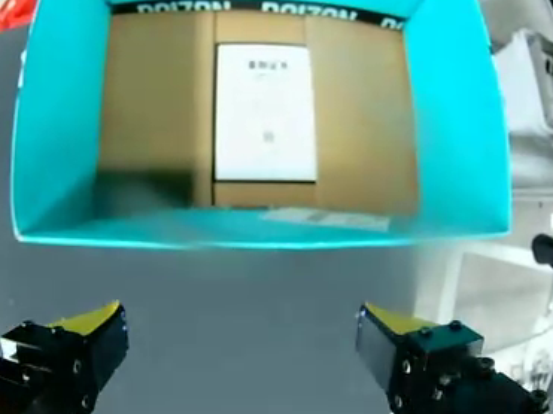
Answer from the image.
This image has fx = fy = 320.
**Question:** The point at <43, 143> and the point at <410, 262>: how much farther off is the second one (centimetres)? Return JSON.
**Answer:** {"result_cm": 16.2}

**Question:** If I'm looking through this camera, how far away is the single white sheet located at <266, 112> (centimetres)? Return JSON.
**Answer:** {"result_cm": 34.4}

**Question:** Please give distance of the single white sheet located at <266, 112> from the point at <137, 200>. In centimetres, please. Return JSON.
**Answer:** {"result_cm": 17.5}

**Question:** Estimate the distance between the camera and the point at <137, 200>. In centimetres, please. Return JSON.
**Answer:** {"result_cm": 33.1}

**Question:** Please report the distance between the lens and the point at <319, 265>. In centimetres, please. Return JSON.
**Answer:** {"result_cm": 35.8}

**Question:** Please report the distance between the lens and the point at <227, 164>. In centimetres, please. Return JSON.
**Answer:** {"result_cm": 34.1}

